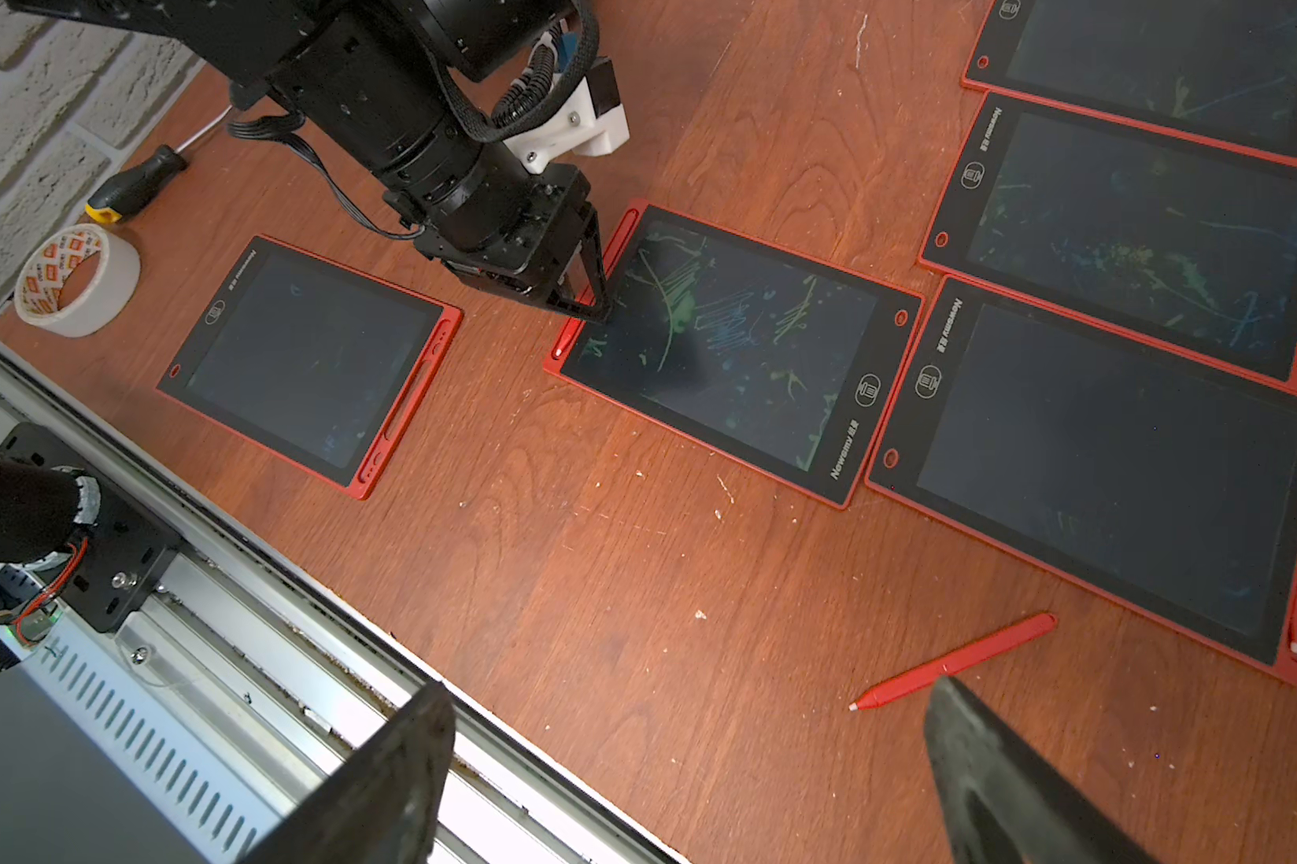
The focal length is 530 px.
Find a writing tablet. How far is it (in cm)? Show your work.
Position in the image: (747, 345)
Endpoints: (693, 439), (781, 248)
Size in pixels = sqrt((781 - 693)^2 + (439 - 248)^2) = 210 px
Real size: about 13.7 cm
Distance = focal length * real size / size in pixels = 530 * 13.7 / 210 = 34.6 cm
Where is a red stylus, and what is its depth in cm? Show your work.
Position in the image: (999, 643)
Endpoints: (849, 708), (1055, 618)
Size in pixels = sqrt((1055 - 849)^2 + (708 - 618)^2) = 225 px
Real size: about 11.8 cm
Distance = focal length * real size / size in pixels = 530 * 11.8 / 225 = 27.8 cm
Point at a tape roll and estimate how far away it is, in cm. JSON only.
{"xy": [75, 243], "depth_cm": 44.4}
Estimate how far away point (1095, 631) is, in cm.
27.9
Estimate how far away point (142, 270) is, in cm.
44.3
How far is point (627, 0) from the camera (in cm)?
44.9
